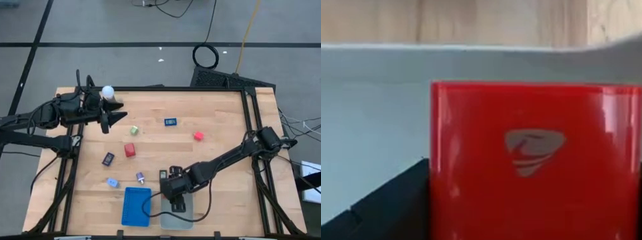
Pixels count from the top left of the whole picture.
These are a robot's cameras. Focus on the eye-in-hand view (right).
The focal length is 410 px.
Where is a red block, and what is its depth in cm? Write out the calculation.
Position in the image: (536, 205)
Edges: (429, 205), (637, 207)
Size in pixels = sqrt((637 - 429)^2 + (207 - 205)^2) = 208 px
True size ≈ 4.3 cm
Distance from the camera = focal length * true size / size in pixels = 410 * 4.3 / 208 = 8.5 cm
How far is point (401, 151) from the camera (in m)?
0.173
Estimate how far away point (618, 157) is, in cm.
8.4
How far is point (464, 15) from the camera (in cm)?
17.4
